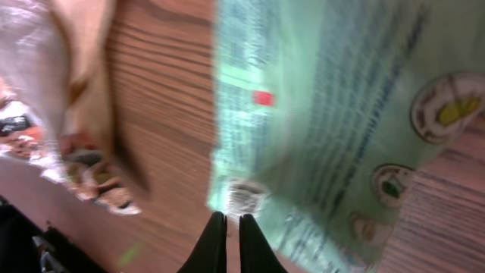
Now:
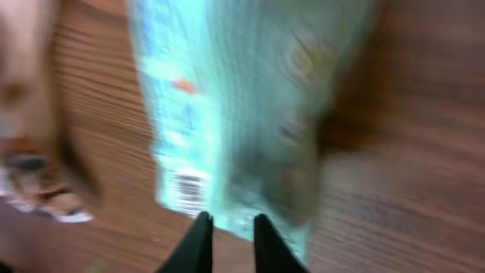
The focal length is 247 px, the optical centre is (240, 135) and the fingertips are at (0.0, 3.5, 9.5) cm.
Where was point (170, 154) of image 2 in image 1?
[227, 162]
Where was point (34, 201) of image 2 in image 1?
[91, 194]
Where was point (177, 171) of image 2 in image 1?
[237, 180]
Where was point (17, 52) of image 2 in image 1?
[83, 52]
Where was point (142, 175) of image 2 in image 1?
[192, 177]
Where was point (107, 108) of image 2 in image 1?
[161, 108]
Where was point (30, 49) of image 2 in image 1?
[93, 48]
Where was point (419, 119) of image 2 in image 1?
out of view
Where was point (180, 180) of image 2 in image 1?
[240, 190]
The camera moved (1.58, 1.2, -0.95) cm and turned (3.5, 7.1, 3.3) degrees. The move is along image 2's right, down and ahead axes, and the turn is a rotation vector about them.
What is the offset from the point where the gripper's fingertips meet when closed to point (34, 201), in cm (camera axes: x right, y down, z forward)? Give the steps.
Match in image 1: (91, 194)
Lens distortion: small
With the camera's turn undone = (91, 194) rotated by (-3.5, -7.1, -3.3) degrees = (47, 227)
Disparity in y = 227 − 201 = 26 px
Pixels from centre = 227 − 135 = 92 px
Depth = (focal length × move down − pixels from centre × move ahead) ÷ disparity = (247 × 1.2 − 92 × (-0.95)) ÷ 26 = (296.4 − (-87.4)) ÷ 26 = 383.8 ÷ 26 = 14.8 cm
Right of the camera ≈ -12.5 cm
Down from the camera ≈ 4.0 cm
From the fingertips = (right, down, depth) − fingertips = (-12.5, 4.0, 14.8) − (0.0, 3.5, 9.5) = (-12.5, 0.5, 5.3) cm
Would closing now pinch that exact spot? no
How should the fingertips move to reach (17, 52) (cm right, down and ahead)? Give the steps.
Match in image 1: (83, 52)
Lens distortion: small
With the camera's turn undone = (83, 52) rotated by (-3.5, -7.1, -3.3) degrees = (35, 72)
Disparity in y = 72 − 52 = 20 px
Pixels from centre = 72 − 135 = -63 px
Depth = (focal length × move down − pixels from centre × move ahead) ÷ disparity = (247 × 1.2 − (-63) × (-0.95)) ÷ 20 = (296.4 − 59.85) ÷ 20 = 236.55 ÷ 20 = 11.8 cm
Right of the camera ≈ -10.8 cm
Down from the camera ≈ -4.0 cm
From the fingertips = (right, down, depth) − fingertips = (-10.8, -4.0, 11.8) − (0.0, 3.5, 9.5) = (-10.8, -7.5, 2.3) cm
Would closing now pinch that exact spot? no
